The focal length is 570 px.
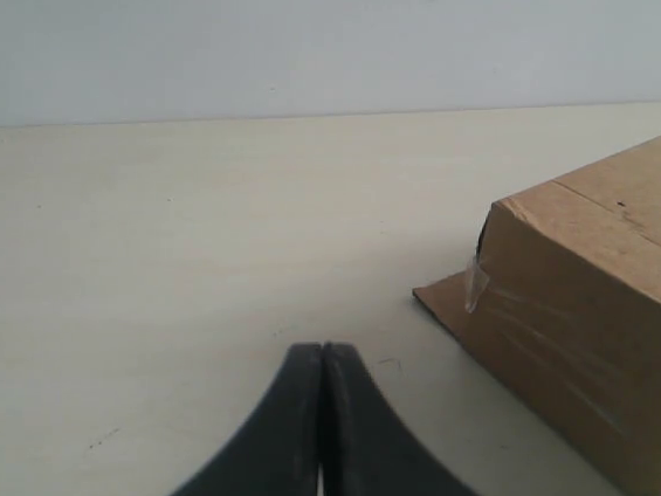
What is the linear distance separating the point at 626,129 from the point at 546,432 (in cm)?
43.7

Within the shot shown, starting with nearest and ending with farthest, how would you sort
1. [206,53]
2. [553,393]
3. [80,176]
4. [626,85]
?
[553,393], [80,176], [206,53], [626,85]

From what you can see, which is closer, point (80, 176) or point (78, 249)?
point (78, 249)

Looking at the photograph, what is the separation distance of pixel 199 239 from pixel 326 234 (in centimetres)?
10.5

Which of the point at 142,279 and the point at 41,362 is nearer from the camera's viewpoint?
the point at 41,362

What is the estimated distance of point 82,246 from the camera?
18.41 inches

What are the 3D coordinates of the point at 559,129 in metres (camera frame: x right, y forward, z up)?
(0.251, 0.636, 0.130)

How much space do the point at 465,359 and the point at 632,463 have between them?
0.350 ft

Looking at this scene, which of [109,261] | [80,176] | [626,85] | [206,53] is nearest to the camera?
[109,261]

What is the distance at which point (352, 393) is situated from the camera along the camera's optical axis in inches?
3.71

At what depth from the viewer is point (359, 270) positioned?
1.433 ft

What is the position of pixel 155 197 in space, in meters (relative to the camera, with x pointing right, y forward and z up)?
(-0.162, 0.530, 0.047)

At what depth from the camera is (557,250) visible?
282 millimetres

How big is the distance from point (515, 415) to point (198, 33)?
0.490 metres

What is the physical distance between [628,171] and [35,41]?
0.577 meters

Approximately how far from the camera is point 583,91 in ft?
2.238

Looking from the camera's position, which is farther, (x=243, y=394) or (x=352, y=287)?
(x=352, y=287)

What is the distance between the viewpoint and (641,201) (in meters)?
0.310

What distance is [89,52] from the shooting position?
613mm

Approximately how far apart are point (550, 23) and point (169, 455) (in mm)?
573

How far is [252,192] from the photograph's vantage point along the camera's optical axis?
53.5 centimetres

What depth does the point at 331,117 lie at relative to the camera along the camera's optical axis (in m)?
0.673

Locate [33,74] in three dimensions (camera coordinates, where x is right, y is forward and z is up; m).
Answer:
(-0.325, 0.626, 0.190)
